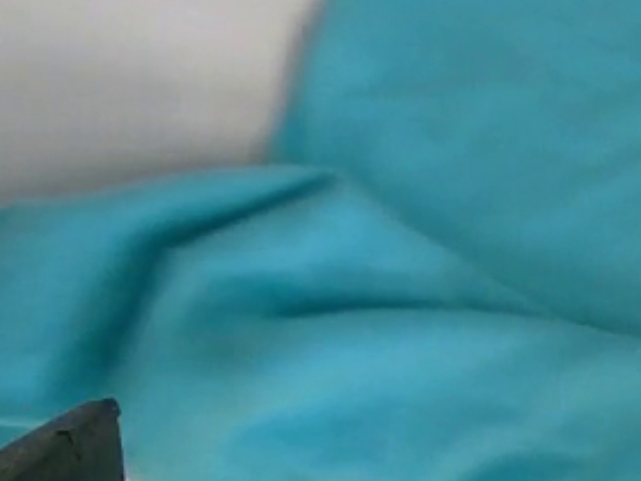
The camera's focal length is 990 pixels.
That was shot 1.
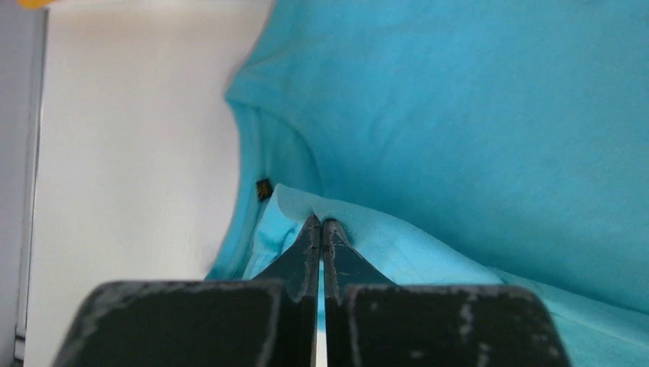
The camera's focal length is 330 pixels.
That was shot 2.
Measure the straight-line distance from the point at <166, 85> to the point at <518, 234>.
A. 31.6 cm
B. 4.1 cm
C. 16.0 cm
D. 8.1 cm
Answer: A
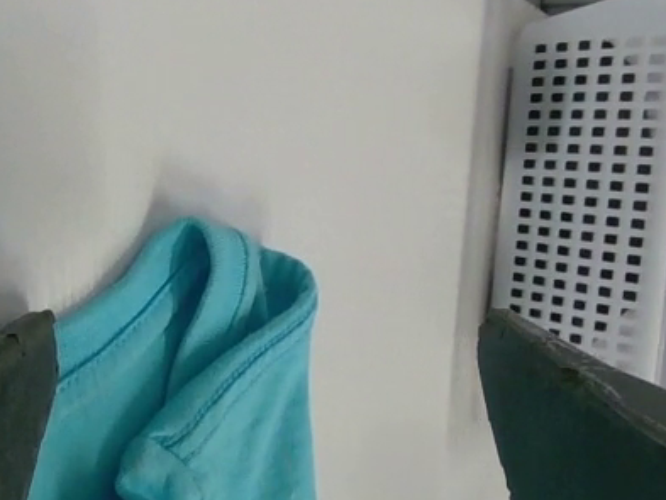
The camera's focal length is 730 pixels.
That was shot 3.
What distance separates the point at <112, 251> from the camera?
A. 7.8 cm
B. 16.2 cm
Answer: B
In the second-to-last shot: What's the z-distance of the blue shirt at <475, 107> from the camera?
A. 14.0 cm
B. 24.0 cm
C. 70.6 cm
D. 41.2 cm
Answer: B
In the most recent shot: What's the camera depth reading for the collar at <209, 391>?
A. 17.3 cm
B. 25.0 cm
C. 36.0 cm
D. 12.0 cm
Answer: A
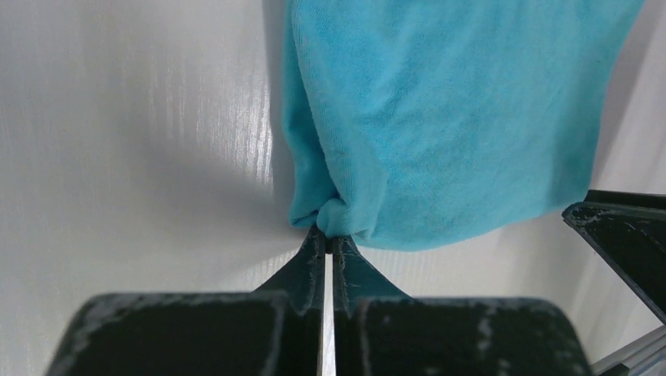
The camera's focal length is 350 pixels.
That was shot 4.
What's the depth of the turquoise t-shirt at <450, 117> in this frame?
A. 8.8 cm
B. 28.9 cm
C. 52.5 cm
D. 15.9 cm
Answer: D
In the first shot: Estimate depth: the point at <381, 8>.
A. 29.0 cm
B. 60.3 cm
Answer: A
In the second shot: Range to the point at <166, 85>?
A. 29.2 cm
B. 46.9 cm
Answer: A
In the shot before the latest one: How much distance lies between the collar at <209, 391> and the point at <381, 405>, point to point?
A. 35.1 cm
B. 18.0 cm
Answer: B
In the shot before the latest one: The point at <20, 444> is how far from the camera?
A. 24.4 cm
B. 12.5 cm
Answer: B
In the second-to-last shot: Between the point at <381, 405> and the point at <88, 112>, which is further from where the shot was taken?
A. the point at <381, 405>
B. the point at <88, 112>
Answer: A
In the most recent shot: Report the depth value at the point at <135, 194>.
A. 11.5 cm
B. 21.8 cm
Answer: A
